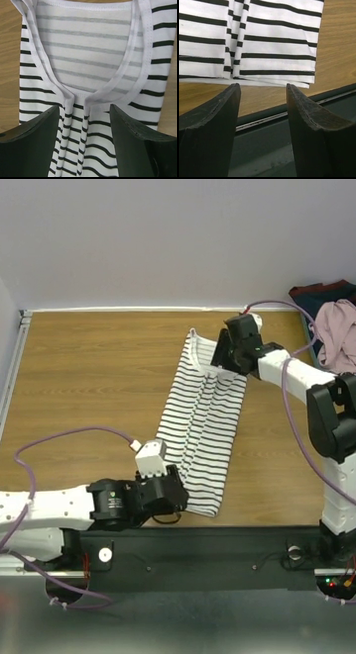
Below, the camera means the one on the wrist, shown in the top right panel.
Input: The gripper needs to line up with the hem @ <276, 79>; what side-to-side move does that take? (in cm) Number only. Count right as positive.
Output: +1.3
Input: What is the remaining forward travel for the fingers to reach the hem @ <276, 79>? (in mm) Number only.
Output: 42
